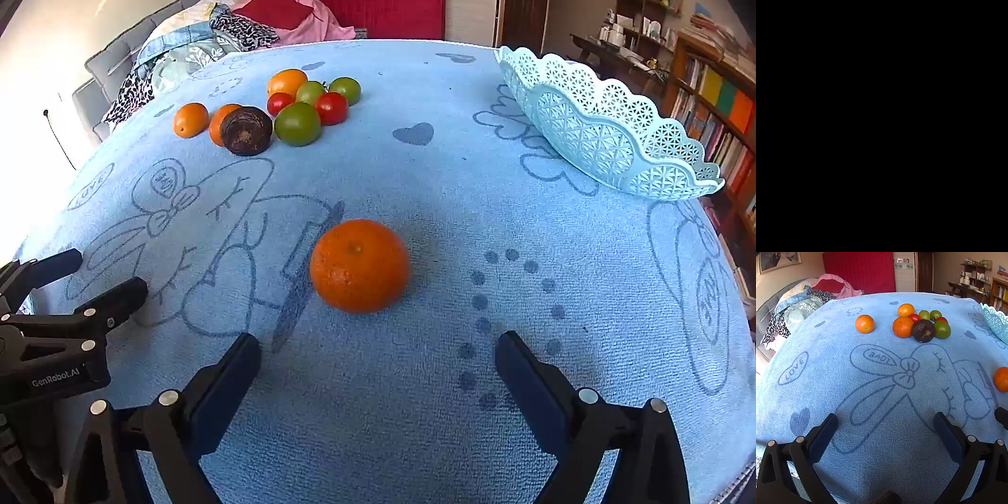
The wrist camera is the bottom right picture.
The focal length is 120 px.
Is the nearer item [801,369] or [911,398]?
[911,398]

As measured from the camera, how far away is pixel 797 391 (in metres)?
0.14

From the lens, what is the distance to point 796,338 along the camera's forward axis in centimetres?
25.1

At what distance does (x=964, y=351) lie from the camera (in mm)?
167

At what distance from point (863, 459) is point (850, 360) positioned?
13.0cm

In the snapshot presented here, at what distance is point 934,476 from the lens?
0.230ft

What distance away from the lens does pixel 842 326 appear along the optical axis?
24.7 centimetres

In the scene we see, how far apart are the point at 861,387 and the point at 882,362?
47 mm

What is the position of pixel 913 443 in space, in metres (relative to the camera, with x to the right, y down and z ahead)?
(0.028, 0.060, 0.095)

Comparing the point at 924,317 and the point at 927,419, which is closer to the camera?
the point at 927,419

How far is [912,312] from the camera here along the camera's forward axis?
9.36 inches

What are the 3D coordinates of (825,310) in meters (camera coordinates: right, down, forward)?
(-0.219, -0.262, 0.371)

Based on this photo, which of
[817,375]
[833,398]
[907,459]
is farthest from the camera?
[817,375]

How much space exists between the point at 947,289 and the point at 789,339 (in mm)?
4260

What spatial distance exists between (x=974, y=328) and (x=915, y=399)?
0.27m

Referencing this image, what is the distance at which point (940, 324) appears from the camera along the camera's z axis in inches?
6.90

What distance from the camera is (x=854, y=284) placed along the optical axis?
7.404ft

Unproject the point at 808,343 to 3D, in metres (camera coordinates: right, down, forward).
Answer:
(-0.159, -0.074, 0.216)

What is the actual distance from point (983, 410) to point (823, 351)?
25.9 cm

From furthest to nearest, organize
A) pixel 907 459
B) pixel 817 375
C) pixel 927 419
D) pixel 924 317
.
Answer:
pixel 924 317
pixel 817 375
pixel 927 419
pixel 907 459

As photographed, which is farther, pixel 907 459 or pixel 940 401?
pixel 940 401

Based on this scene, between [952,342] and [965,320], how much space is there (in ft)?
0.52

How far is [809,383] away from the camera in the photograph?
0.15m
